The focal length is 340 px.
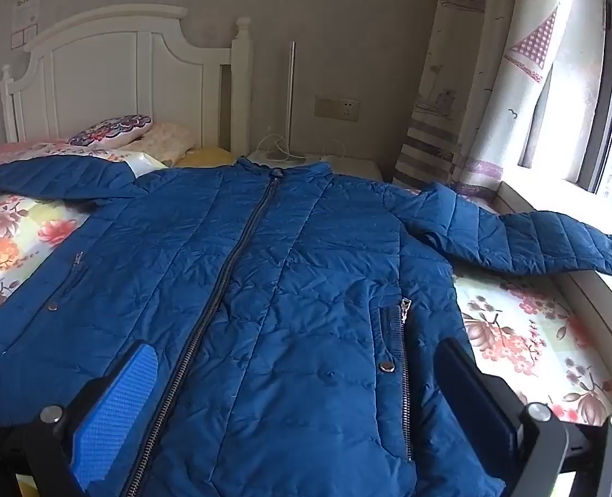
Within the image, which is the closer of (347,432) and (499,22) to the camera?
(347,432)

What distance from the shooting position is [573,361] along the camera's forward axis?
0.975ft

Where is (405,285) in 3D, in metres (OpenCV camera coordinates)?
(0.115, 0.043, 0.378)

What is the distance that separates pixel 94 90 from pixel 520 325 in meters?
1.77

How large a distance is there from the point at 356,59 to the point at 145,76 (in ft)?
2.94

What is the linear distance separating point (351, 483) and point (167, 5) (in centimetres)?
160.1

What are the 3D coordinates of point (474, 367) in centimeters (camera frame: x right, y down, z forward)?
(5.1, 3.5, 8.8)

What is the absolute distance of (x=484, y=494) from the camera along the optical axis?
0.562 feet

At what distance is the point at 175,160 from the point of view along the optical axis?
1168 millimetres

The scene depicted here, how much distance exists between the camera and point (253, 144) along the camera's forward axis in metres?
1.36

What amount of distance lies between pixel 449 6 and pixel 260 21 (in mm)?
716

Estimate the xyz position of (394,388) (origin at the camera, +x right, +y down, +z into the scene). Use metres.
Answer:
(0.075, 0.118, 0.261)

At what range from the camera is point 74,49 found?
3.691 ft

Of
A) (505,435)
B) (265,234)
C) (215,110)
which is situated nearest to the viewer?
(505,435)

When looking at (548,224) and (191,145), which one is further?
(191,145)

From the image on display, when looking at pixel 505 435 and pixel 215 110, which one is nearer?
pixel 505 435

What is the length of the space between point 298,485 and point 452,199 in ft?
1.74

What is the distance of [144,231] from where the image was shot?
41.6 centimetres

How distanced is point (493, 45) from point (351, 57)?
74.2 cm

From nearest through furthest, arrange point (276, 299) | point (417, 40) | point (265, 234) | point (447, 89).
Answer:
point (276, 299) → point (265, 234) → point (447, 89) → point (417, 40)

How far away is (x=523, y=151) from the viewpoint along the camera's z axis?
2.731 feet

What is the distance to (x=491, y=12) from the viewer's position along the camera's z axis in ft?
1.83

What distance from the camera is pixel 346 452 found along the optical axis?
0.20 meters
